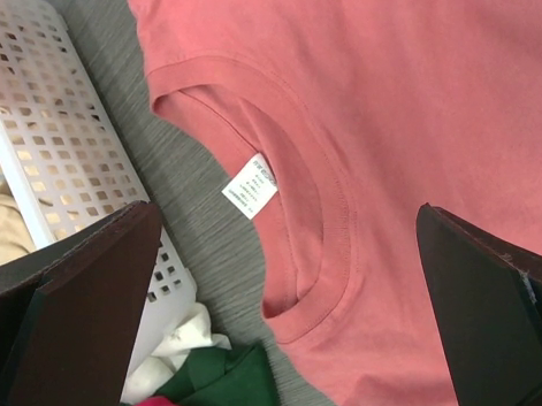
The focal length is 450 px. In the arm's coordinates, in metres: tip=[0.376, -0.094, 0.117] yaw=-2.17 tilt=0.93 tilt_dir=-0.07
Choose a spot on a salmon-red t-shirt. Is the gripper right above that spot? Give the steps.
Salmon-red t-shirt: pixel (447, 44)
Going straight down, the gripper lands at: (398, 177)
Error right in the picture ≈ 0.023 m
Error up in the picture ≈ 0.065 m
Picture right, in the arm's axes = (cos(yaw), sin(yaw)) = (cos(-2.17), sin(-2.17)) = (-0.564, -0.826)
Picture up, in the arm's axes = (-sin(yaw), cos(yaw)) = (0.826, -0.564)
Move = error right · picture right + error up · picture up = 0.023 · (-0.564, -0.826) + 0.065 · (0.826, -0.564) = (0.041, -0.056) m
New position = tip + move = (0.376, -0.094) + (0.041, -0.056) = (0.417, -0.150) m
Length of the move = √(0.041² + (-0.056)²) = 0.069 m
Lined up (within 0.02 m)? 0.069 ≥ 0.02, so no
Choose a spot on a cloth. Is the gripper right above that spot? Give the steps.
Cloth: pixel (226, 388)
Going straight down, the gripper lands at: (398, 177)
Error right in the picture ≈ -0.106 m
Error up in the picture ≈ -0.145 m
Picture right, in the arm's axes = (cos(yaw), sin(yaw)) = (cos(-2.17), sin(-2.17)) = (-0.564, -0.826)
Picture up, in the arm's axes = (-sin(yaw), cos(yaw)) = (0.826, -0.564)
Move = error right · picture right + error up · picture up = -0.106 · (-0.564, -0.826) + (-0.145) · (0.826, -0.564) = (-0.060, 0.169) m
New position = tip + move = (0.376, -0.094) + (-0.060, 0.169) = (0.316, 0.075) m
Length of the move = √((-0.060)² + 0.169²) = 0.179 m
Lined up (within 0.02 m)? 0.179 ≥ 0.02, so no
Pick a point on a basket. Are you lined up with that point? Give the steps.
Basket: pixel (55, 144)
Going straight down, the gripper lands at: (398, 177)
Error right in the picture ≈ -0.199 m
Error up in the picture ≈ 0.013 m
Picture right, in the arm's axes = (cos(yaw), sin(yaw)) = (cos(-2.17), sin(-2.17)) = (-0.564, -0.826)
Picture up, in the arm's axes = (-sin(yaw), cos(yaw)) = (0.826, -0.564)
Move = error right · picture right + error up · picture up = -0.199 · (-0.564, -0.826) + 0.013 · (0.826, -0.564) = (0.123, 0.157) m
New position = tip + move = (0.376, -0.094) + (0.123, 0.157) = (0.499, 0.063) m
Length of the move = √(0.123² + 0.157²) = 0.199 m
Lined up (within 0.02 m)? 0.199 ≥ 0.02, so no
